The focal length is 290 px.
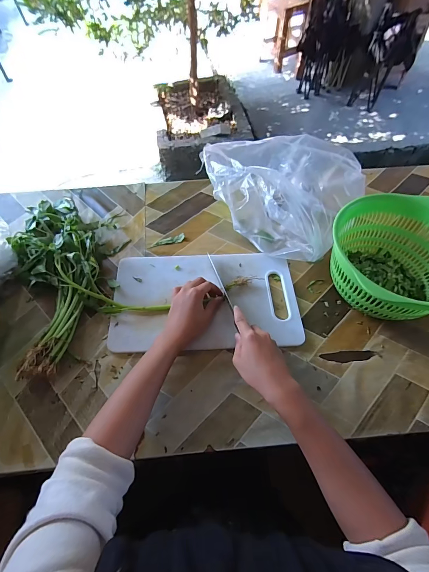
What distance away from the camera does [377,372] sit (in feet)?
1.537

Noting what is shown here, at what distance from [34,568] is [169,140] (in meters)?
2.238

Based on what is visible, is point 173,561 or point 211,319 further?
point 211,319

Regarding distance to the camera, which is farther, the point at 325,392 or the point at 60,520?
the point at 325,392

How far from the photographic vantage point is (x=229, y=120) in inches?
88.75

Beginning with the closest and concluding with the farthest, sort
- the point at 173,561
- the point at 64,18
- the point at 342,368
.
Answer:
the point at 173,561 < the point at 342,368 < the point at 64,18

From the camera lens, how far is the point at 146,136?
91.31 inches

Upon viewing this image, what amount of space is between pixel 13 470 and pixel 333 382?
48.1 cm

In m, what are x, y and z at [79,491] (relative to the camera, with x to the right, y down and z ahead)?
(-0.128, 0.195, 0.262)

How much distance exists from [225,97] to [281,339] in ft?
8.346

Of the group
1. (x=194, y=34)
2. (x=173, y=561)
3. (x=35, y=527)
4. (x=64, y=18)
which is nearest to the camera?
(x=173, y=561)

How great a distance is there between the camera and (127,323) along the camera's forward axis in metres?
0.504

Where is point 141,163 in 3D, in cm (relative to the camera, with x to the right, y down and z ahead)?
(-57.4, -95.9, 235.1)

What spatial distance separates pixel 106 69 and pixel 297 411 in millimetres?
2513

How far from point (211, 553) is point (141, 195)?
661 millimetres

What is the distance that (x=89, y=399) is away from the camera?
0.432 m

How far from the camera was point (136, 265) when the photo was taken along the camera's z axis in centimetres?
57.3

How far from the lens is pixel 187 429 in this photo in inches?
16.20

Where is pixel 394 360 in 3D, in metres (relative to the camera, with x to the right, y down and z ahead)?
(0.290, 0.121, 0.482)

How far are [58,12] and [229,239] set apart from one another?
1564mm

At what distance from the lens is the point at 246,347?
0.412 meters

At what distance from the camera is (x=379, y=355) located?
1.597 ft
